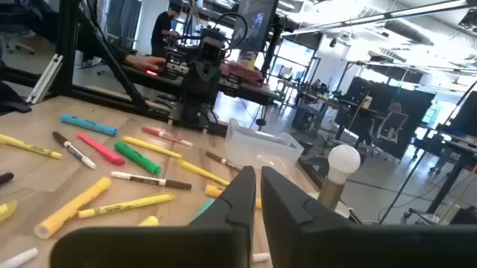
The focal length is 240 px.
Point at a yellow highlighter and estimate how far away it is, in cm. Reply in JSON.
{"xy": [159, 198], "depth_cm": 37.8}
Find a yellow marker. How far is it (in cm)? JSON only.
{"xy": [45, 229], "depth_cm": 25.9}
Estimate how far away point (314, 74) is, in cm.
494.8
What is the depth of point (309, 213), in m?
0.064
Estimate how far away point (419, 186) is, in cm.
396.9
